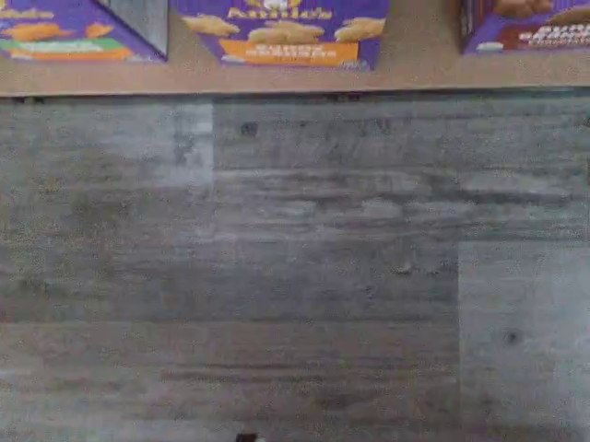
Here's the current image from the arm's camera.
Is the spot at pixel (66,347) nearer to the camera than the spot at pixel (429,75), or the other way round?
spot at pixel (429,75)
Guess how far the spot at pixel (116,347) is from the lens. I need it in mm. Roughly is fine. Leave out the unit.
588
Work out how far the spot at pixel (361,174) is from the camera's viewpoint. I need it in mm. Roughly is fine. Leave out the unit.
564
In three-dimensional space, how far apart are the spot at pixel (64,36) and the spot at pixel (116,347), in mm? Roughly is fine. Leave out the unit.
318
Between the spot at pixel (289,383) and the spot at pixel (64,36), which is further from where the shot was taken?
spot at pixel (289,383)
